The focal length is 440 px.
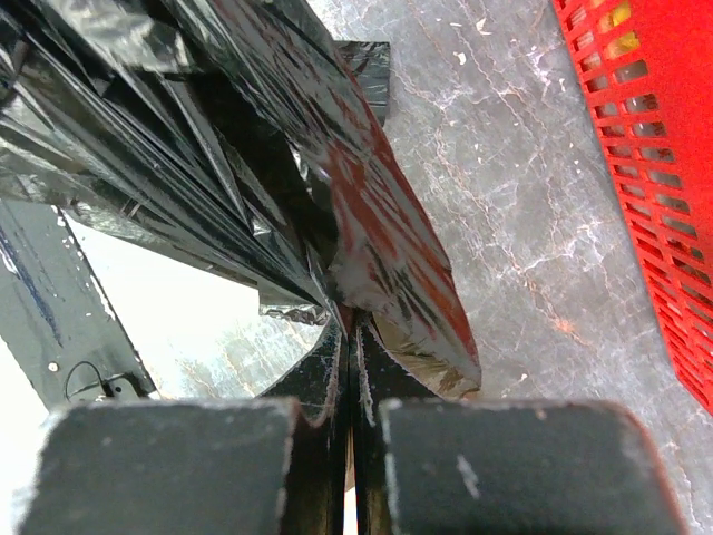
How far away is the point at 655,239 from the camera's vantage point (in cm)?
28.8

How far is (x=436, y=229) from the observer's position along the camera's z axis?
0.354 meters

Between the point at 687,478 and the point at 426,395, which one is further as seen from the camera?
the point at 687,478

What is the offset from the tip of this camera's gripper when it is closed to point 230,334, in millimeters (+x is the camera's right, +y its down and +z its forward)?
(-110, 41, 242)

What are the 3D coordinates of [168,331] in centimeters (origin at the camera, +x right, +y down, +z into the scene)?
(-16.9, 5.7, 39.5)

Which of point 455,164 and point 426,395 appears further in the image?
point 455,164

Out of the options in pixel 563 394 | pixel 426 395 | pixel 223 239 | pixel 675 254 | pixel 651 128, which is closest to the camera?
pixel 426 395

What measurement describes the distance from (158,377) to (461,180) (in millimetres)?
326

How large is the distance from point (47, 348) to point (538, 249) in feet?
1.472

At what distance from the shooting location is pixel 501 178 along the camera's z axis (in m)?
0.340

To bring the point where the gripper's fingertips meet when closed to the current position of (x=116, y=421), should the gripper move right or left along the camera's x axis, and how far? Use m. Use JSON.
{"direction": "left", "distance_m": 0.016}

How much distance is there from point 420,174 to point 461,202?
0.040 m

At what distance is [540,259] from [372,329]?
0.273 m

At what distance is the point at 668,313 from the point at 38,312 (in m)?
0.526

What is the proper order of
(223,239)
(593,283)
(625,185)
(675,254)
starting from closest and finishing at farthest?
1. (223,239)
2. (675,254)
3. (625,185)
4. (593,283)

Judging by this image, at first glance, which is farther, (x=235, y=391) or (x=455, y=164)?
(x=235, y=391)

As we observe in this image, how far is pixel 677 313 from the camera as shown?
1.005 ft

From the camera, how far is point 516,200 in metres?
0.344

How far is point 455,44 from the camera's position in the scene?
317mm

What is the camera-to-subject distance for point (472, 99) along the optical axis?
32.7 cm

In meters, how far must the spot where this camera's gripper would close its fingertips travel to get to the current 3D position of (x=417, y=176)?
0.221

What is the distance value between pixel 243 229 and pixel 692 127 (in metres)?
0.210

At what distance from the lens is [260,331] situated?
1.275 ft

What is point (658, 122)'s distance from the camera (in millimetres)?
225

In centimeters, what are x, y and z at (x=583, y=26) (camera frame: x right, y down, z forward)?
(14.0, -14.9, 26.4)

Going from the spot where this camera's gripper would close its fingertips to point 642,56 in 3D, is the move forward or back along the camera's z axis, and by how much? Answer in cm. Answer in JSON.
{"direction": "forward", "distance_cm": 6.5}

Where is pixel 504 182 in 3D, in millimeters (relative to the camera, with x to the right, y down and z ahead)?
(117, -68, 341)
